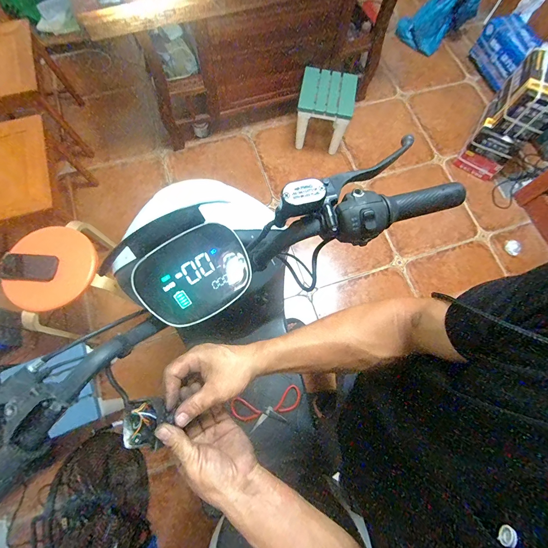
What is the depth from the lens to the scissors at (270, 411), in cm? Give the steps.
Edge pixels: (231, 414), (301, 398)
Real size parallel to the image plane ≈ 22.5 cm
Size in the image = sqrt((301 - 231)^2 + (414 - 398)^2) = 72 px
Focal length ≈ 300 px
Depth = focal length * real size / size in the image = 300 * 22.5 / 72 = 93.8 cm
